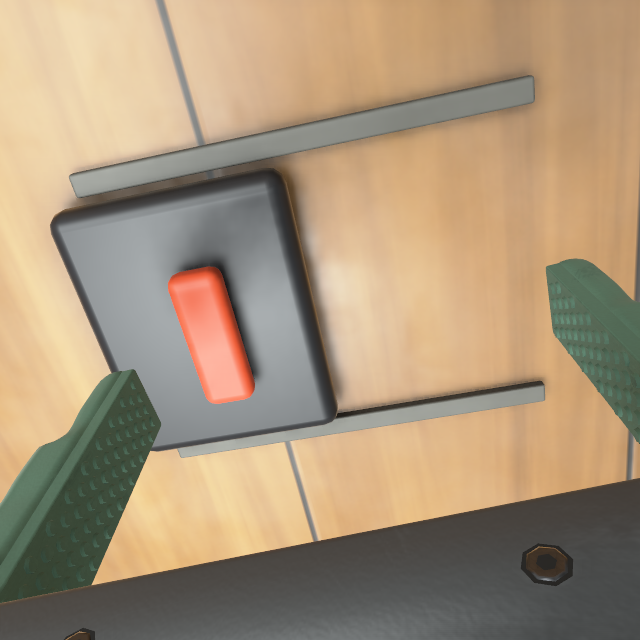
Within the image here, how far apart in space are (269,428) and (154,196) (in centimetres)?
9.5

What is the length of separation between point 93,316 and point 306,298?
7.4cm

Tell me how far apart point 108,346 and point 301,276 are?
0.07m

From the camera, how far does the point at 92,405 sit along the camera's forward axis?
14.0cm

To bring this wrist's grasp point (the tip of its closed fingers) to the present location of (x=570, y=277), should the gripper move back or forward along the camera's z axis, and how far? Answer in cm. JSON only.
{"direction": "back", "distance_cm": 2.1}

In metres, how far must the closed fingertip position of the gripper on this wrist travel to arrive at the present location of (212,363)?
0.06

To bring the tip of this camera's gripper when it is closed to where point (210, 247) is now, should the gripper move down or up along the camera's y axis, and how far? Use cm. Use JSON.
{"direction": "up", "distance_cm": 3.2}

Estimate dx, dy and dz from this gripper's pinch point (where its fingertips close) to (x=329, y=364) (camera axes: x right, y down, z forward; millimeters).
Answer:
(-2, 9, 67)

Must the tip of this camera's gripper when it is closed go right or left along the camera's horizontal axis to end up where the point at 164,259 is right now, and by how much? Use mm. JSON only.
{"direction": "left", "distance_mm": 56}

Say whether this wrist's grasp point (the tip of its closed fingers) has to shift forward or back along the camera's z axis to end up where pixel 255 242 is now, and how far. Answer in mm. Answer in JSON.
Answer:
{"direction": "forward", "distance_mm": 30}

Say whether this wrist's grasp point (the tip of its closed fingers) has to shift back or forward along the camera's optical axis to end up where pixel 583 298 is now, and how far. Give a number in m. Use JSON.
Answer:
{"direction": "back", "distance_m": 0.031}

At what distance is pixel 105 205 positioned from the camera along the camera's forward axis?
182 mm

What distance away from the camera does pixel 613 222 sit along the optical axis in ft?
0.63

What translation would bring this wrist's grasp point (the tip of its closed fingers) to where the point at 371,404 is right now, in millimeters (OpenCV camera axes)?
(16, 26, 75)

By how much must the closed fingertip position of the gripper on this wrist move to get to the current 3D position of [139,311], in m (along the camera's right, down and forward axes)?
(-0.067, -0.011, 0.042)

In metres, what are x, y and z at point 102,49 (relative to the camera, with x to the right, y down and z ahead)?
(-0.066, -0.082, 0.171)

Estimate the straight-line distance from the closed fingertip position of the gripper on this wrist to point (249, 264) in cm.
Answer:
5.2

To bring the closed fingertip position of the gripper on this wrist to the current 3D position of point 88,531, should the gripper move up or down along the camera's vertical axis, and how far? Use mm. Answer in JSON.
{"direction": "down", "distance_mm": 36}

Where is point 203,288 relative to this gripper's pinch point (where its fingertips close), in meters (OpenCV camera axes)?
(-0.042, -0.018, 0.027)

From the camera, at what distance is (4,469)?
24.5 centimetres
